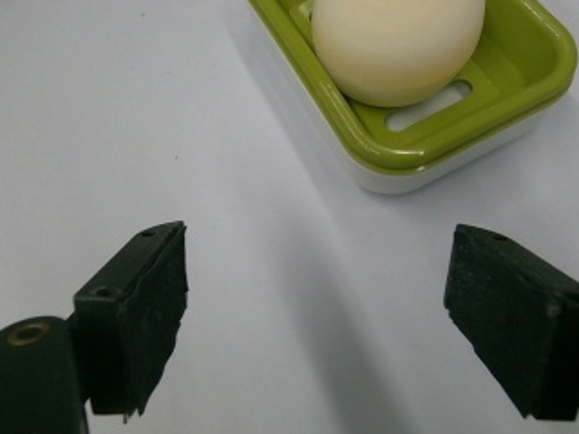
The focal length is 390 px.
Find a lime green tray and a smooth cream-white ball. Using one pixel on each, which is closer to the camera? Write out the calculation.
Lime green tray: at (516, 75), depth ≈ 16.4 cm
Smooth cream-white ball: at (395, 46), depth ≈ 14.3 cm
Compare the depths: 14.3 < 16.4
Answer: smooth cream-white ball
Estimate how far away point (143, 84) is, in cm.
20.6
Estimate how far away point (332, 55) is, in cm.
15.4
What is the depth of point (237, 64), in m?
0.202
